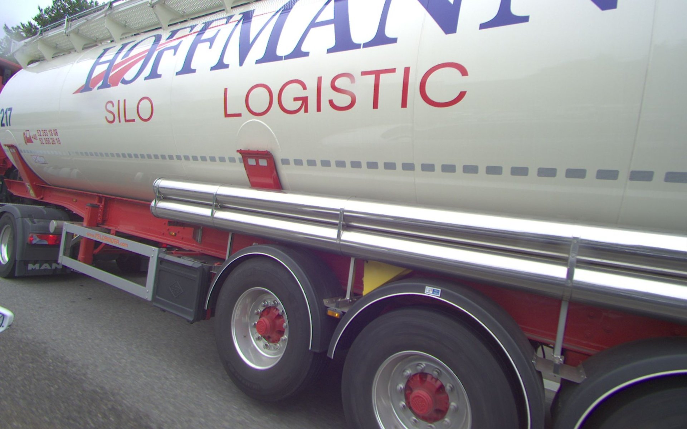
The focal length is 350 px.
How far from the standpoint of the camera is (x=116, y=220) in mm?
4852

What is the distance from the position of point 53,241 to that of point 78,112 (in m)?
1.65

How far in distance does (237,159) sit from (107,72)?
2.37 meters

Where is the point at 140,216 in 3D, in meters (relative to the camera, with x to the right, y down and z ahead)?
(-2.60, -0.09, 4.50)

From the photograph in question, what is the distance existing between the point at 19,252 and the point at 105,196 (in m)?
1.69

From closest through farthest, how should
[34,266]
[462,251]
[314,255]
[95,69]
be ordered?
[314,255] < [462,251] < [95,69] < [34,266]

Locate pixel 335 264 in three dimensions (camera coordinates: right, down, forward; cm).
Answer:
(-8, 31, 288)

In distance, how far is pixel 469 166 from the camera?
2.00 m

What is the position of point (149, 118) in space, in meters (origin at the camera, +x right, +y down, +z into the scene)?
(-2.00, -1.04, 3.61)

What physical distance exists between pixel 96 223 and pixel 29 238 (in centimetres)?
92

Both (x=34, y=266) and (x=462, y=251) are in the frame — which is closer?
(x=462, y=251)

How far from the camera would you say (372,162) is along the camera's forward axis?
235cm

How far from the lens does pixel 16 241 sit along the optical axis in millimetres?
5314

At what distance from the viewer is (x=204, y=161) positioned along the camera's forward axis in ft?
11.0

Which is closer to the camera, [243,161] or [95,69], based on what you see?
[243,161]

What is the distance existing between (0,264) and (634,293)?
886 cm

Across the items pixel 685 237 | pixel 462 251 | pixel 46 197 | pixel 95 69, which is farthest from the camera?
pixel 46 197

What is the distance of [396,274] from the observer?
2.63 m

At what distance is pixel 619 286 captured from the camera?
1583mm

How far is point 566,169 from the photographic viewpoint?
1.77 metres

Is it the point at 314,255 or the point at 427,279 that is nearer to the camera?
the point at 427,279

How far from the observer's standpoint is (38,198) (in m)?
6.19

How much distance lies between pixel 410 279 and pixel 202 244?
2411 mm
